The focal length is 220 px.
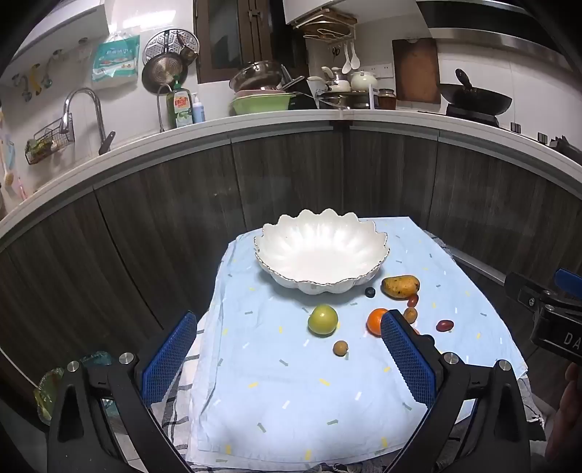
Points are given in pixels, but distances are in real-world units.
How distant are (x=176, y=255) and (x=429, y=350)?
2.132 ft

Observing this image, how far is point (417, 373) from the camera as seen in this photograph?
2.63 inches

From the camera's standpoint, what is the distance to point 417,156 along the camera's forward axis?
1.809ft

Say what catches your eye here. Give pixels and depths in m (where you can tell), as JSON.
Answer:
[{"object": "dish-soap bottle", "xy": [179, 106], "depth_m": 0.744}, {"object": "green basin", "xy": [264, 103], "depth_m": 0.814}, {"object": "faucet", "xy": [101, 124]}, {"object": "white scalloped bowl", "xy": [322, 247], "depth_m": 0.539}, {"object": "green apple", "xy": [323, 319], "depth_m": 0.319}]

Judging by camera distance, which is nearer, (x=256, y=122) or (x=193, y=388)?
(x=193, y=388)

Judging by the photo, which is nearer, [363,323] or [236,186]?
[363,323]

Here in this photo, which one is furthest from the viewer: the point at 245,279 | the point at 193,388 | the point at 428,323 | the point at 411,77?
the point at 411,77

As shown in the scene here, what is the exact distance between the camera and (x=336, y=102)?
3.570 ft

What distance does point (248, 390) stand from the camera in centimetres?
26.0

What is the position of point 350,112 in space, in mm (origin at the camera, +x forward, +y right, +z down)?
(659, 220, -473)

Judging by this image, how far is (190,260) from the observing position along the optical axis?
628 mm

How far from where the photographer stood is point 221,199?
61.2cm

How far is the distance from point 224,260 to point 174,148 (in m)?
0.315

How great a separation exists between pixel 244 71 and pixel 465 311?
1.132 meters

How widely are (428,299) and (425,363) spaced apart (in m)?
0.372

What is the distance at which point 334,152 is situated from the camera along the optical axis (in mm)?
777

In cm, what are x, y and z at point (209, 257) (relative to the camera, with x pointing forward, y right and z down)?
(66.4, -24.3, 3.2)

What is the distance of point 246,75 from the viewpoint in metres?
0.764
